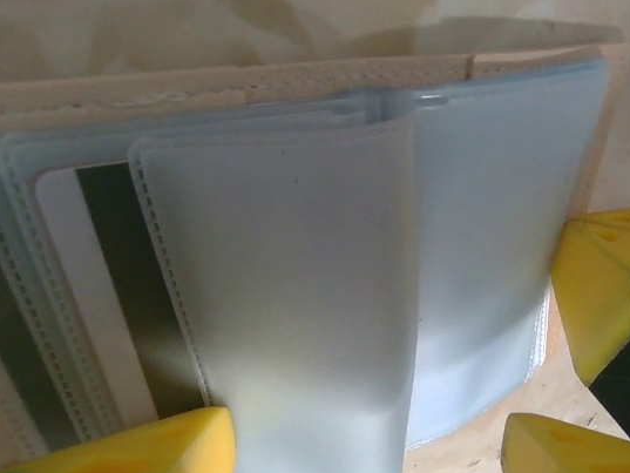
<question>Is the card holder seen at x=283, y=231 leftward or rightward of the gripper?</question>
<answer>Left, as far as I can tell.</answer>
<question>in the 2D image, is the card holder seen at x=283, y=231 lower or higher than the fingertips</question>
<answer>The card holder seen at x=283, y=231 is higher in the 2D image.</answer>
